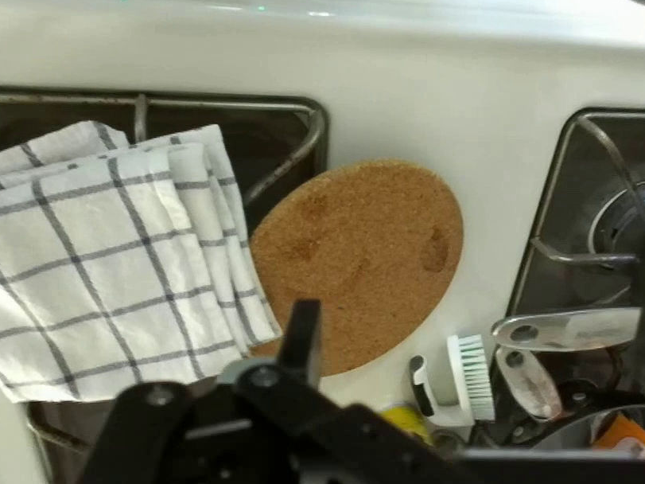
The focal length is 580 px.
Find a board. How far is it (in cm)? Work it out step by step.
Pixel: (364, 255)
Edges: (272, 310), (457, 204)
Size in pixels = √((457 - 272)² + (310 - 204)²) = 213 px
Physical size ≈ 13.7 cm
Distance from the camera = focal length × physical size / size in pixels = 580 × 13.7 / 213 = 37.3 cm
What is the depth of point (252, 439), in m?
0.12
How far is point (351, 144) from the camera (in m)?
0.37
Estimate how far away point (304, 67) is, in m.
0.34
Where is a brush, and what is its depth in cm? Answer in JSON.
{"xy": [472, 380], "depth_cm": 51.0}
